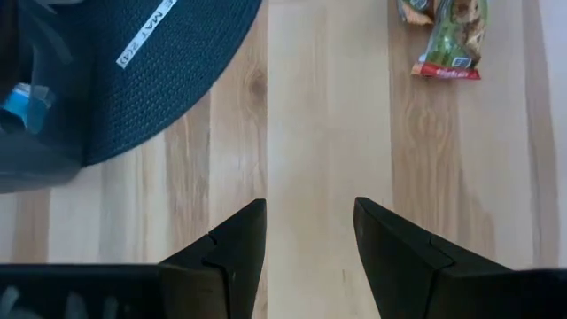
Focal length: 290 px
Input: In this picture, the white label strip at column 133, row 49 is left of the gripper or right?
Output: Left
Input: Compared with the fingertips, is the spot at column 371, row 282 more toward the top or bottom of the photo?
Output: Bottom
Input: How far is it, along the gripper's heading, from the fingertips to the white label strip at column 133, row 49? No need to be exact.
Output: 142 mm
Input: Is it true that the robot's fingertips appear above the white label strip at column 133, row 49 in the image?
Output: No
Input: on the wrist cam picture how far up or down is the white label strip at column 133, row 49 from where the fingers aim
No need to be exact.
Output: 63 mm up
